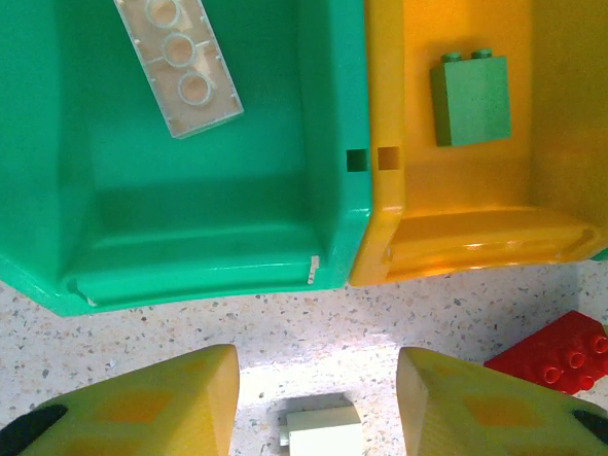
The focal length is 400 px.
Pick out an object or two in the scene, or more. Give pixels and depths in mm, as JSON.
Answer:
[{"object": "loose cream brick", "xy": [320, 434], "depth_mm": 207}, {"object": "yellow bin", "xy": [559, 77], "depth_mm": 184}, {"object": "upturned cream plate", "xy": [175, 51], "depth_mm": 160}, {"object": "green block", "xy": [469, 98], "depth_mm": 183}]

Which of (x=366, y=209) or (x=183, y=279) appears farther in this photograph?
(x=183, y=279)

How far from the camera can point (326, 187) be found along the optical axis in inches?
5.73

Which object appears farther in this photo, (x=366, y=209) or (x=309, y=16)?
(x=309, y=16)

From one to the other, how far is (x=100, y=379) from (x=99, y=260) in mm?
81

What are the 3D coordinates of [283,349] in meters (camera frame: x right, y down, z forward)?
(-0.011, 0.064, 0.213)

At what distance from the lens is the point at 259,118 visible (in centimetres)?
18.9

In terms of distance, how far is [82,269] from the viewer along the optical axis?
15.3 cm

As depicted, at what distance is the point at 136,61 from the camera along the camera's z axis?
17.8 centimetres

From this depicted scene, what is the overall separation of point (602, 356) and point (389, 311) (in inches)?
4.75

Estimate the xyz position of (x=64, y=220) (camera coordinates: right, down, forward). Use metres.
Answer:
(-0.092, -0.003, 0.155)

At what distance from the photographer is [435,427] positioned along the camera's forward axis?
0.217 ft

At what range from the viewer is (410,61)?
193 millimetres

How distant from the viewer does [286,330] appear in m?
0.211

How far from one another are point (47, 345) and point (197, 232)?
0.093 m

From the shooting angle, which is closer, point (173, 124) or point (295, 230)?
point (173, 124)

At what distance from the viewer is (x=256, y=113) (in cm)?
18.8

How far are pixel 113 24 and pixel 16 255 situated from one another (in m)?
0.110
